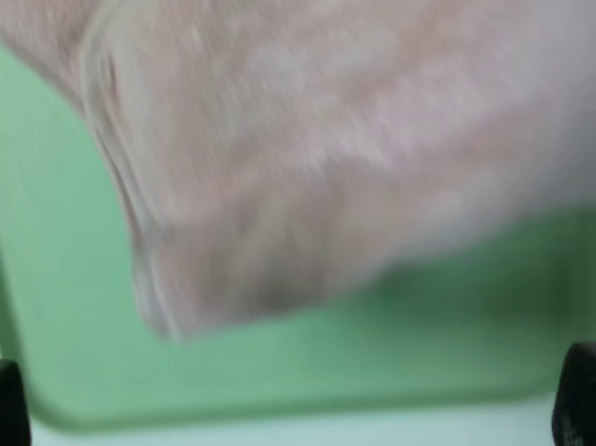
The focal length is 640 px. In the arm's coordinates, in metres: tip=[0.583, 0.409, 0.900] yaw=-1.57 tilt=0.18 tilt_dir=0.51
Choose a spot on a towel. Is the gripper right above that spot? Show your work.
Towel: at (302, 140)
Spot straight below the gripper: (302, 226)
Error right in the picture ~ 0.000 m
Error up in the picture ~ 0.036 m
Picture right, in the arm's axes = (cos(yaw), sin(yaw)) = (cos(-1.57), sin(-1.57)) = (0.001, -1.000)
Picture up, in the arm's axes = (-sin(yaw), cos(yaw)) = (1.000, 0.001)
Move = error right * picture right + error up * picture up = 0.000 * (0.001, -1.000) + 0.036 * (1.000, 0.001) = (0.036, 0.000) m
New position = tip + move = (0.583, 0.409) + (0.036, 0.000) = (0.619, 0.409) m
Length of the move = sqrt(0.036**2 + 0.000**2) = 0.036 m
Lined up (within 0.02 m)? 0.036 >= 0.02, so no
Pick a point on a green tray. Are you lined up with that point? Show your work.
Green tray: at (477, 325)
Spot straight below the gripper: (302, 226)
Error right in the picture ~ 0.077 m
Error up in the picture ~ -0.044 m
Picture right, in the arm's axes = (cos(yaw), sin(yaw)) = (cos(-1.57), sin(-1.57)) = (0.001, -1.000)
Picture up, in the arm's axes = (-sin(yaw), cos(yaw)) = (1.000, 0.001)
Move = error right * picture right + error up * picture up = 0.077 * (0.001, -1.000) + (-0.044) * (1.000, 0.001) = (-0.044, -0.077) m
New position = tip + move = (0.583, 0.409) + (-0.044, -0.077) = (0.539, 0.332) m
Length of the move = sqrt((-0.044)**2 + (-0.077)**2) = 0.089 m
Lined up (within 0.02 m)? 0.089 >= 0.02, so no
